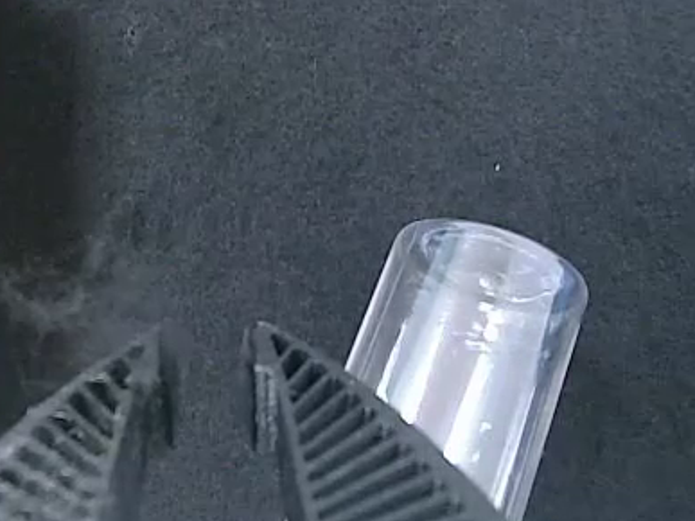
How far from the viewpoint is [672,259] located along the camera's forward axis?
0.213m

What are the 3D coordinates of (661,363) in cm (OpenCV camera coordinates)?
(7.4, 2.4, 20.3)

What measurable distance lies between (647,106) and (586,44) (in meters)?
0.024

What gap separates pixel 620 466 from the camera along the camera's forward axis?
19.4 centimetres

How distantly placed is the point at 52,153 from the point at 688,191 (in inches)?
6.48

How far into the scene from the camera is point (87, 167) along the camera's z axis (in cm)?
20.6

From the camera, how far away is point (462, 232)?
0.175 m

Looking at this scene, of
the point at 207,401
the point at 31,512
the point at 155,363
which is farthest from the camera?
the point at 207,401

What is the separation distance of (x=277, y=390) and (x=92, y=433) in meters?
0.026

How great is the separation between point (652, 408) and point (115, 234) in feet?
0.443

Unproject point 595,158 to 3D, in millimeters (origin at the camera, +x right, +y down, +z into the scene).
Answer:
(64, -27, 221)

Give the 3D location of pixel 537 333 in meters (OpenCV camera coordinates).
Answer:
(0.039, 0.015, 0.173)

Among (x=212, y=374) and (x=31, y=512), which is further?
(x=212, y=374)

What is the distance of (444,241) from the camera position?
0.580ft

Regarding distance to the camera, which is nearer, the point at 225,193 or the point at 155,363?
the point at 155,363

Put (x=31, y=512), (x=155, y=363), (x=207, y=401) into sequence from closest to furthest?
(x=31, y=512) < (x=155, y=363) < (x=207, y=401)

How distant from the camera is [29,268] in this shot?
19.5cm

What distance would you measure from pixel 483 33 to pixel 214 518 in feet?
0.484

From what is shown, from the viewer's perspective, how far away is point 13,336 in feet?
0.619

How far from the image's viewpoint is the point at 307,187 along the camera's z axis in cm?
21.0

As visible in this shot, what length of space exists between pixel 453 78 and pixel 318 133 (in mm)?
41

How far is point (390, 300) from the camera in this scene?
18.1 centimetres

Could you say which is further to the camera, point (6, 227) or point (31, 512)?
point (6, 227)
